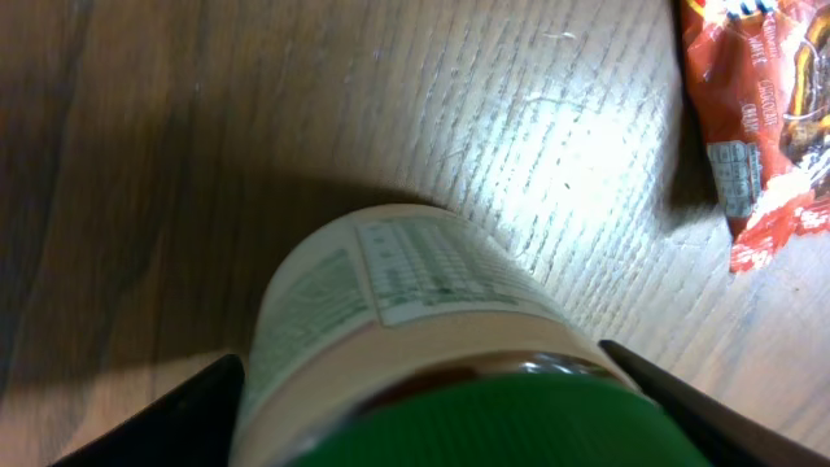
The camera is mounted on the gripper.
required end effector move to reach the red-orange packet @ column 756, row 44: right by 3.1 in, then up by 2.8 in, then forward by 1.3 in
